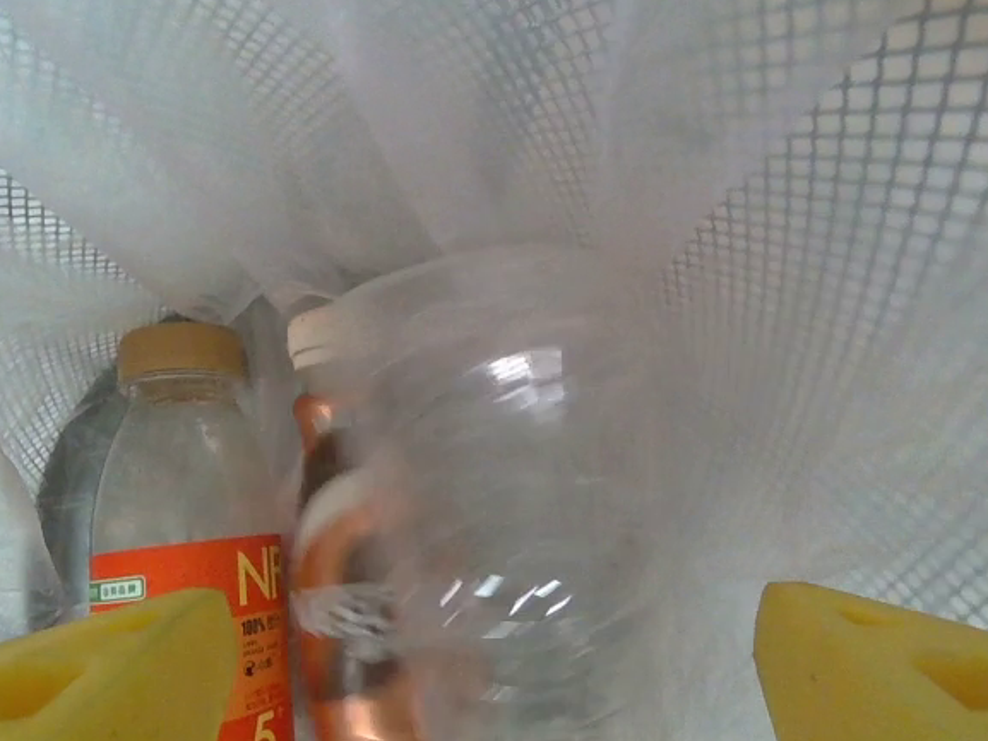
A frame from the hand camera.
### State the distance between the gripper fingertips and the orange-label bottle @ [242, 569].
5.4in

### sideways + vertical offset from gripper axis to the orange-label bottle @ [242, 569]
left: 3.0in, down: 2.9in

